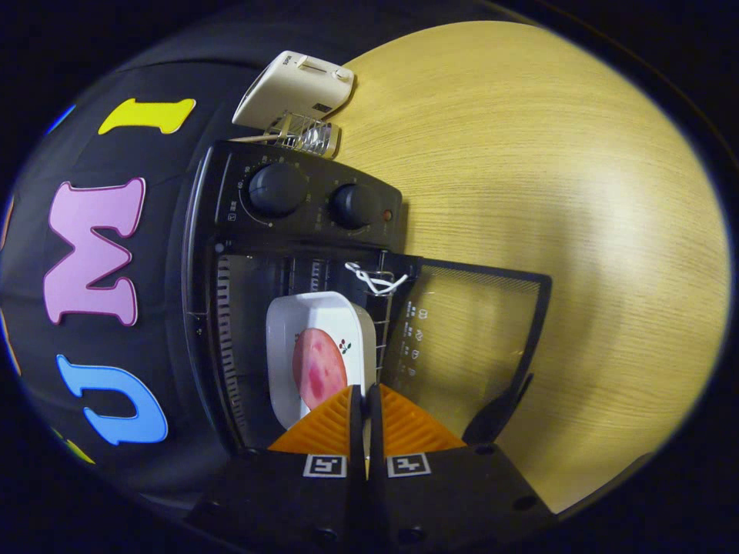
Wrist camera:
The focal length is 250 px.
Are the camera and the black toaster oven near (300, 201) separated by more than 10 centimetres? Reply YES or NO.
YES

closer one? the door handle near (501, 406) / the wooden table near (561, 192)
wooden table

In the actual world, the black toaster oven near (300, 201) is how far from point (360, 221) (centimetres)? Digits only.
5.1

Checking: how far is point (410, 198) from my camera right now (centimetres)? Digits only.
24.5

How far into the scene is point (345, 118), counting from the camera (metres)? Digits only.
0.314

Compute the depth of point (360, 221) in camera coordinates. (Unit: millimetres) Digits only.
185

